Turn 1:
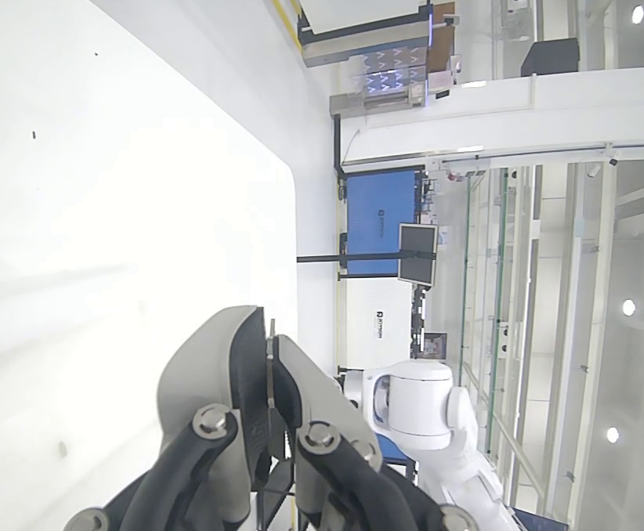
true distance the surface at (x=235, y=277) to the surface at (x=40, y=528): 38 cm.
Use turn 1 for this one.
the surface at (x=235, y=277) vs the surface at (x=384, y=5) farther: The surface at (x=384, y=5).
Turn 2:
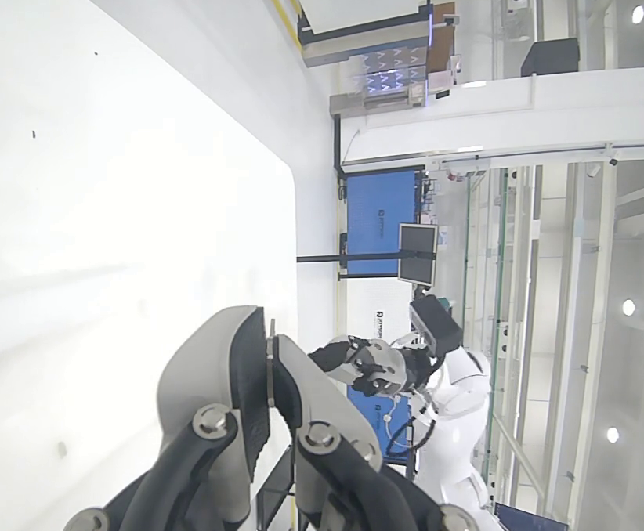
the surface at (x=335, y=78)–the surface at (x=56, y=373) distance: 501 cm.
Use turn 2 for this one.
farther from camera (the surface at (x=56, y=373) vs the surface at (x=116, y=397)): The surface at (x=116, y=397).
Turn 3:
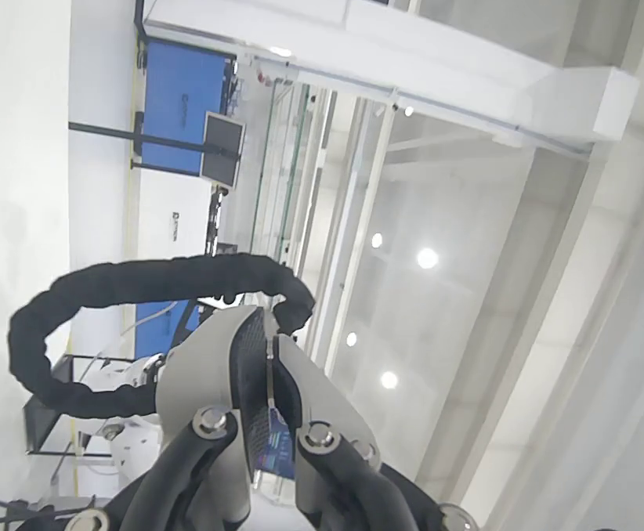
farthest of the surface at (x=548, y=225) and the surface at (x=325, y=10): The surface at (x=548, y=225).
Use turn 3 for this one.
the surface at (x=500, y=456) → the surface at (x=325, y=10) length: 616 cm.
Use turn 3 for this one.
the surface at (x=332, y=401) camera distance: 11 cm.
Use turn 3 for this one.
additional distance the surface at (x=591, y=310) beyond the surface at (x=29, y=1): 501 cm.
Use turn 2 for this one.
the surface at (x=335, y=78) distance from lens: 472 cm.
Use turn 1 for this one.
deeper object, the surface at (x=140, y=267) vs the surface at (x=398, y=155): The surface at (x=398, y=155).
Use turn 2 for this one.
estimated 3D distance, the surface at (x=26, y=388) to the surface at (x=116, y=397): 8 cm.
